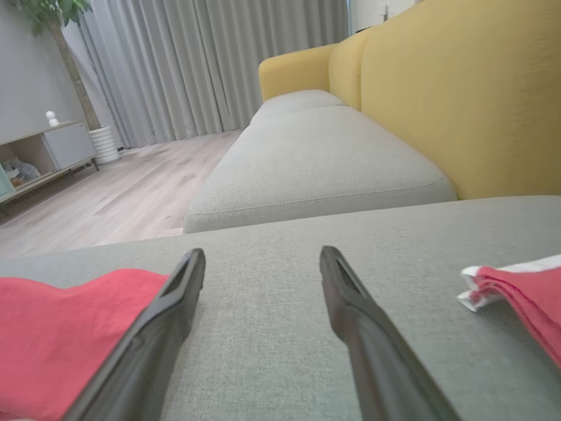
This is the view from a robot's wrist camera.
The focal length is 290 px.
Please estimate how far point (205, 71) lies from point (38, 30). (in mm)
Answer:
Just about 1612 mm.
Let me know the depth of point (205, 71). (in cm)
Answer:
It's roughly 334.4 cm from the lens.
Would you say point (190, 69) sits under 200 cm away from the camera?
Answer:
no
